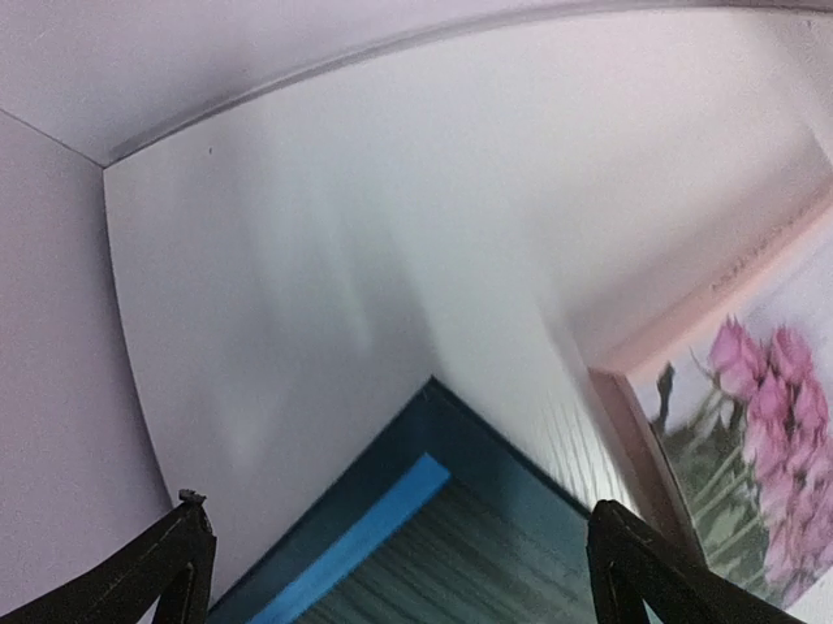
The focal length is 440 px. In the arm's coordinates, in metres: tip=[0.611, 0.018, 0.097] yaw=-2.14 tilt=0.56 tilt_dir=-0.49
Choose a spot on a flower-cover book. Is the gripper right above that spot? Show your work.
Flower-cover book: pixel (726, 377)
Where the gripper would land: (410, 482)
Gap right in the picture ≈ 0.115 m
Gap up in the picture ≈ 0.031 m
Picture right, in the arm's axes = (cos(yaw), sin(yaw)) = (cos(-2.14), sin(-2.14)) = (-0.539, -0.842)
Picture up, in the arm's axes = (-sin(yaw), cos(yaw)) = (0.842, -0.539)
Move = gap right × picture right + gap up × picture up = 0.115 × (-0.539, -0.842) + 0.031 × (0.842, -0.539) = (-0.036, -0.114) m
Goal = tip + move = (0.611, 0.018) + (-0.036, -0.114) = (0.575, -0.096) m
Distance to move = √((-0.036)² + (-0.114)²) = 0.120 m
Lined up (within 0.02 m)? 0.120 ≥ 0.02, so no
